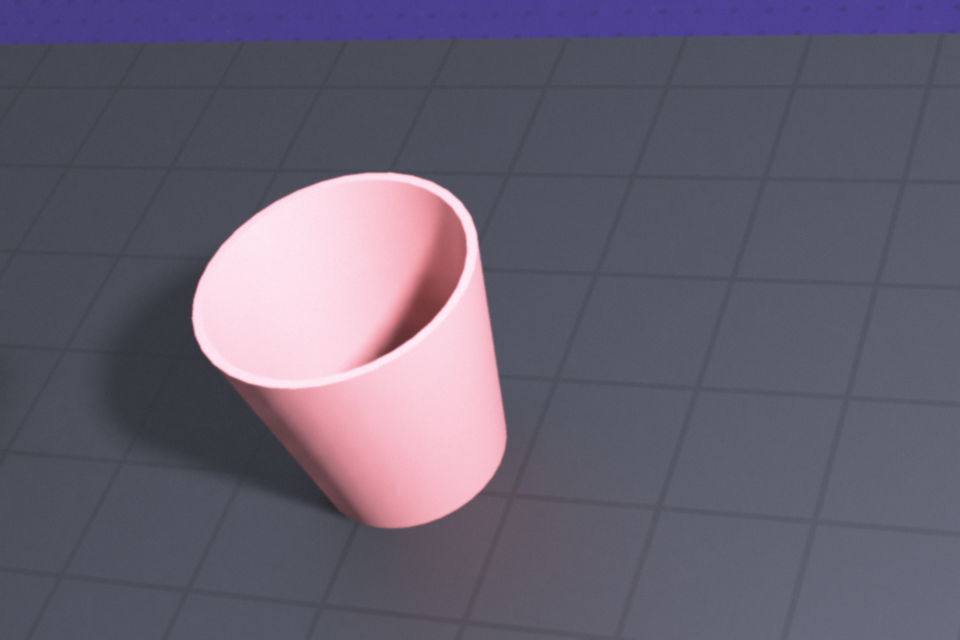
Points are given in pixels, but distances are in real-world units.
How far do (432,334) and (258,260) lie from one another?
0.280ft

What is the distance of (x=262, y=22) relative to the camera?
82.83 inches

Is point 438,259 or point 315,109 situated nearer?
point 438,259

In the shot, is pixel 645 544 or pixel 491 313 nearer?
pixel 645 544

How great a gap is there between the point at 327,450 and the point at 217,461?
3.55 inches

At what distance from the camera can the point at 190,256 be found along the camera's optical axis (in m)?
0.776

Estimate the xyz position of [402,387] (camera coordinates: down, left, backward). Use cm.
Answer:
(2.0, 2.3, -59.6)

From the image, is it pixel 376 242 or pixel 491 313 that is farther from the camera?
pixel 491 313

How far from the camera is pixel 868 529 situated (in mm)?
602

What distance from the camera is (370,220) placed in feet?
2.145

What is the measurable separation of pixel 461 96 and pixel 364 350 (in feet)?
0.507

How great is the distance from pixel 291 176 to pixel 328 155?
0.017 m

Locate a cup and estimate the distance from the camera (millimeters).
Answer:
(349,311), 673 millimeters

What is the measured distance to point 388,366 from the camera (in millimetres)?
586

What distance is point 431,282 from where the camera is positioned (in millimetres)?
661

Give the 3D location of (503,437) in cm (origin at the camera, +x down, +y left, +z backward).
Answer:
(3.8, -0.8, -66.1)

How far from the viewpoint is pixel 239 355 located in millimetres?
637

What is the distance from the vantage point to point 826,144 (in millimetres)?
722
